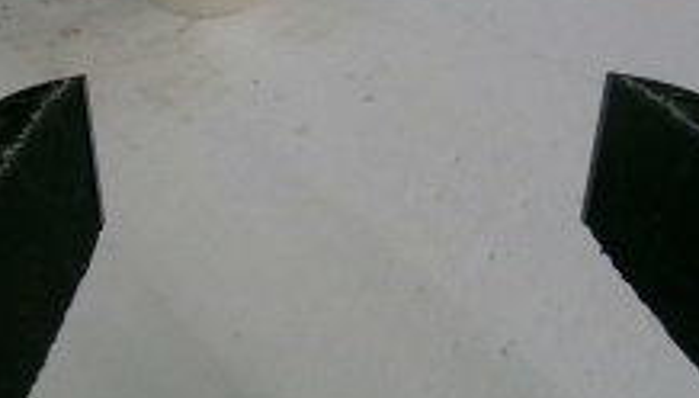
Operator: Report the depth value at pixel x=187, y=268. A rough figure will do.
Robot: 21 cm
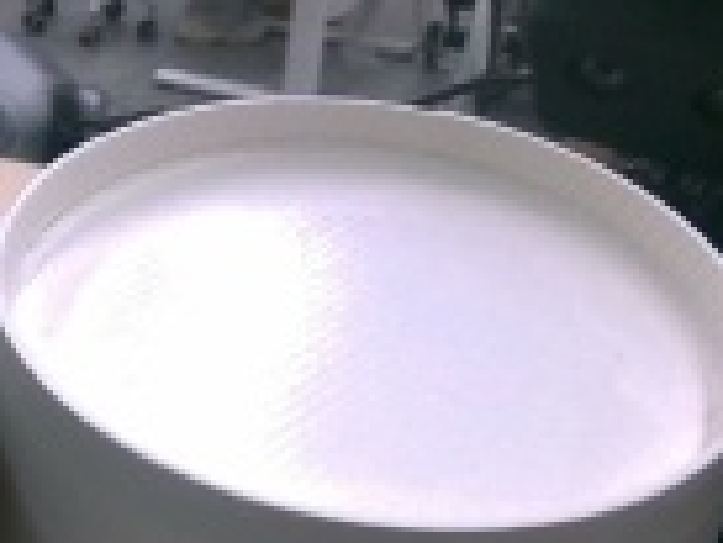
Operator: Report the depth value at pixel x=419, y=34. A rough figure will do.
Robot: 349 cm
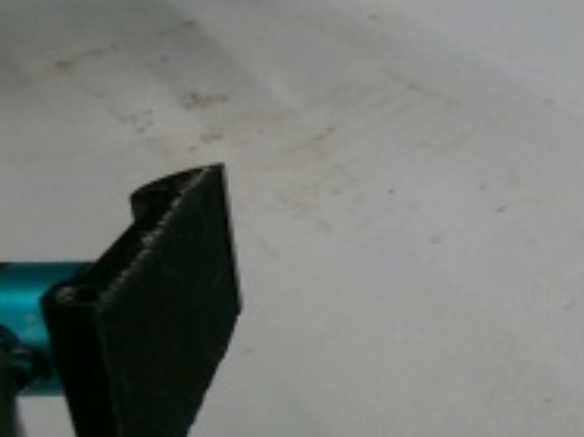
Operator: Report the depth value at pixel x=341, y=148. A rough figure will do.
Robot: 29 cm
